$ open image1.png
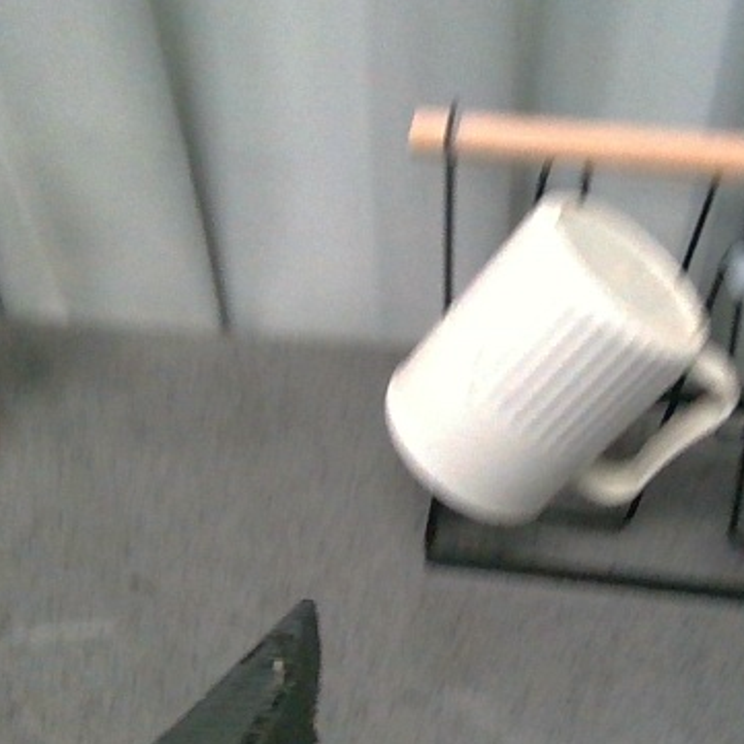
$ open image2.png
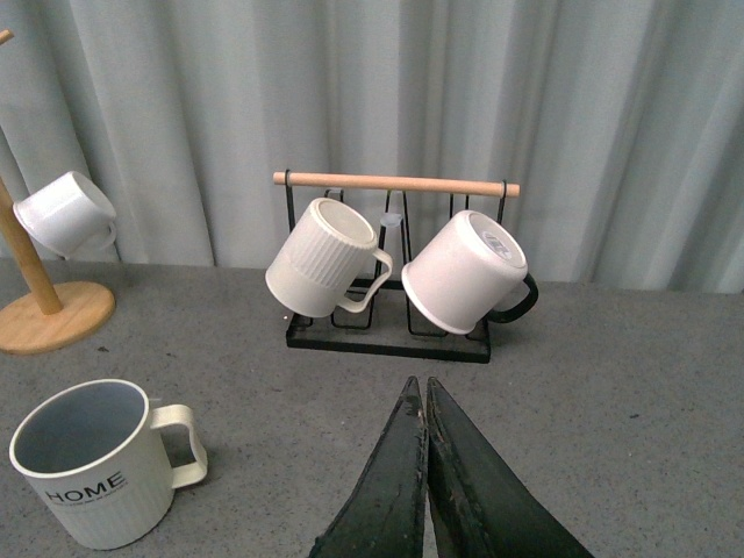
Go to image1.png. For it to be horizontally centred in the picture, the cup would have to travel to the left.
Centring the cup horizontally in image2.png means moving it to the right.
